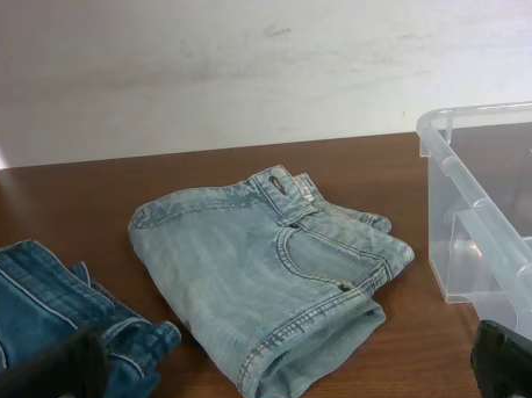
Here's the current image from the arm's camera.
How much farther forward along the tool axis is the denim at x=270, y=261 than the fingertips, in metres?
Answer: Roughly 0.209 m ahead of the tips.
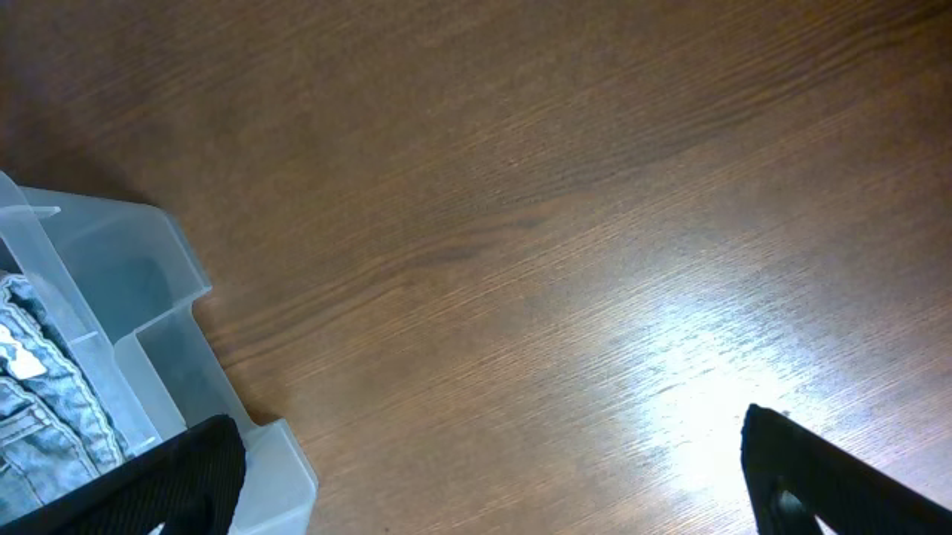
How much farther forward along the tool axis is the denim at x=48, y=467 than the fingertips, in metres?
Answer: Roughly 0.102 m ahead of the tips.
